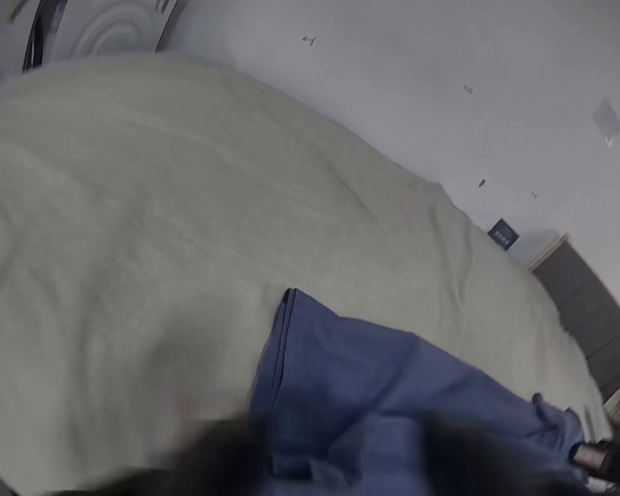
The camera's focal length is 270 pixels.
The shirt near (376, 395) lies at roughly 7 inches from the camera.
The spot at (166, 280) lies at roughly 7 inches from the camera.
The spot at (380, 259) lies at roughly 14 inches from the camera.
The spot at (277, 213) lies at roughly 13 inches from the camera.
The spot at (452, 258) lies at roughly 21 inches from the camera.
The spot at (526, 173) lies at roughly 40 inches from the camera.
